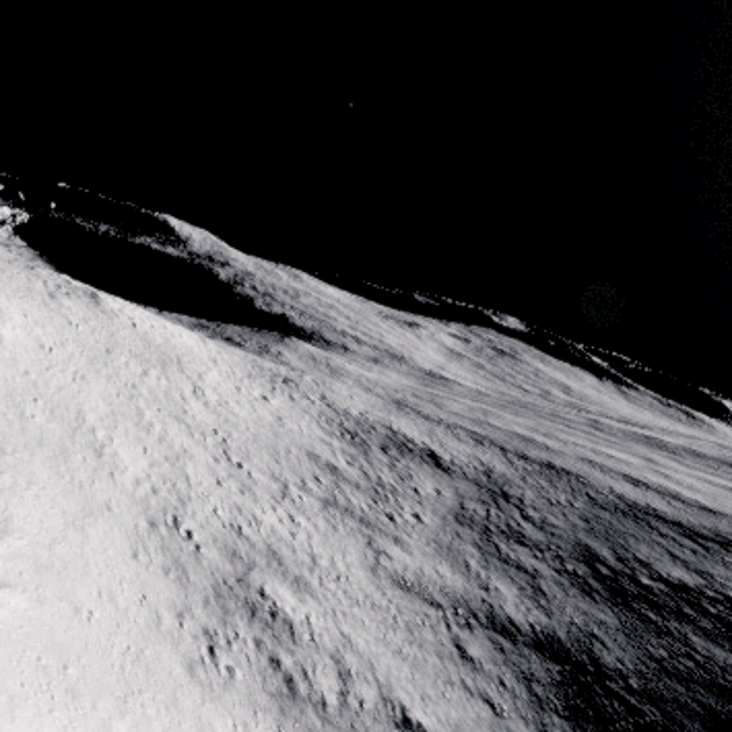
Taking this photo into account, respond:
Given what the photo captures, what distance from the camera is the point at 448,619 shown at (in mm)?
40319

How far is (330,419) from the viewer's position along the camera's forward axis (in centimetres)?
6940

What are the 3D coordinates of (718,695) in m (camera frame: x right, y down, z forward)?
(22.89, 21.44, 39.80)

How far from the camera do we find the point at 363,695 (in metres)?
31.1

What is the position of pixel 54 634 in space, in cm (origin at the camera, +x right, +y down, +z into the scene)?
(-1012, 903, 2430)

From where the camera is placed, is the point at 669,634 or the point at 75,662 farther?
the point at 669,634

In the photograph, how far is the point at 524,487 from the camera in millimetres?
70196

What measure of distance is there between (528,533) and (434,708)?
27663 millimetres

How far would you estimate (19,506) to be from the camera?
29856 mm

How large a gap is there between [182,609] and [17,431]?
12.0 meters

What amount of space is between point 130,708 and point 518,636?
25.9 meters

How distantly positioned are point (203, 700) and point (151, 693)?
2.26 meters

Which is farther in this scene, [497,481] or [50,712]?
[497,481]

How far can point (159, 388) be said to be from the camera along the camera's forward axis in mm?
50655

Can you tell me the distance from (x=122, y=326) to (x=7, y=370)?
18933 mm

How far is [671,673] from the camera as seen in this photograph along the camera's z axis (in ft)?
136

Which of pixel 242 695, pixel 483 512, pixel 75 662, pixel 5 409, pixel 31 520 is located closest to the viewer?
pixel 75 662

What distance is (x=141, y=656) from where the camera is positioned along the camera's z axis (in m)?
26.2

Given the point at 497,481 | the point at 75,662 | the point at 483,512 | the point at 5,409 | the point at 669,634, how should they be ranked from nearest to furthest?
the point at 75,662, the point at 5,409, the point at 669,634, the point at 483,512, the point at 497,481

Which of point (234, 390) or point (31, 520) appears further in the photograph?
point (234, 390)

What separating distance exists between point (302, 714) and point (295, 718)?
436mm

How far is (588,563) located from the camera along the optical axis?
54.7m

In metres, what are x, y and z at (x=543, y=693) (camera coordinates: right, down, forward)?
(10.33, 18.78, 36.75)
